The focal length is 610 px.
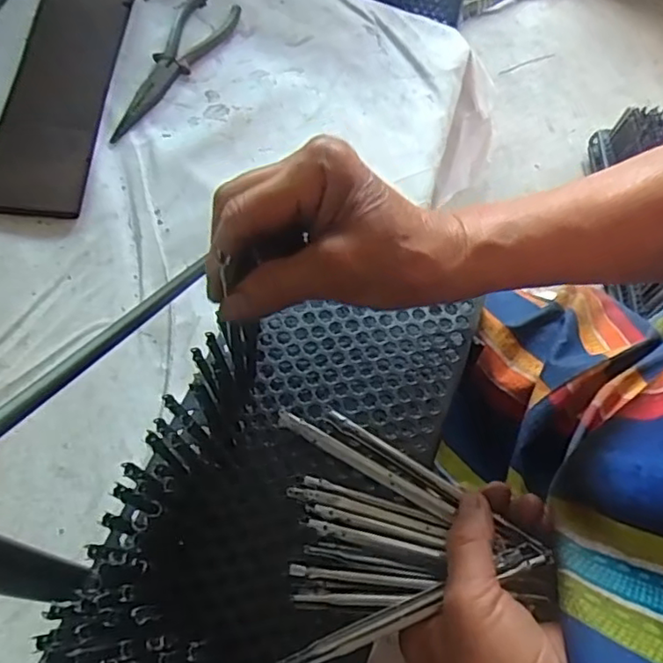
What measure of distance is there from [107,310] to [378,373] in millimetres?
225

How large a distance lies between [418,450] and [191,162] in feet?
1.068

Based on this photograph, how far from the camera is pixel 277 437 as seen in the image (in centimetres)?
33.9

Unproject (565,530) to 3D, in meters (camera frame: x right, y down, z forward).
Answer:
(0.116, 0.098, 0.302)

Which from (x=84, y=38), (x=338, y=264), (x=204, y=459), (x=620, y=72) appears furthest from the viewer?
(x=620, y=72)

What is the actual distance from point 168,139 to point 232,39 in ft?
0.435

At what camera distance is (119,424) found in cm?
42.7

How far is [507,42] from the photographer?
140.7cm

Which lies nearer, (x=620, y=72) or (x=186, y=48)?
(x=186, y=48)

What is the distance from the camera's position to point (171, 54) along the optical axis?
0.563 meters

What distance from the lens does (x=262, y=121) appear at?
1.784ft

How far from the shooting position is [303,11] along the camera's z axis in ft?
1.996

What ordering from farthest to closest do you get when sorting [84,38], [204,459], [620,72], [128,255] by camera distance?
[620,72] → [84,38] → [128,255] → [204,459]

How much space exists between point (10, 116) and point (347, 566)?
455 millimetres

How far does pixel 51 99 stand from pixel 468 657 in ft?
1.717

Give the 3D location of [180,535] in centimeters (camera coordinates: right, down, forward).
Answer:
(-7.8, 10.6, 31.9)

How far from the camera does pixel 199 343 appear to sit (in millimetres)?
457

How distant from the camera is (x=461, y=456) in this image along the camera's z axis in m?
0.467

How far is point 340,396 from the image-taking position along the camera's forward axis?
0.353 meters

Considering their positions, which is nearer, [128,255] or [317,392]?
[317,392]

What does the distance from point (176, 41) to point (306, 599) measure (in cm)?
50.6

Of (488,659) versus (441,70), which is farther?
(441,70)

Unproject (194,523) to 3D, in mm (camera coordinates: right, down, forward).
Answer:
(-72, 101, 323)
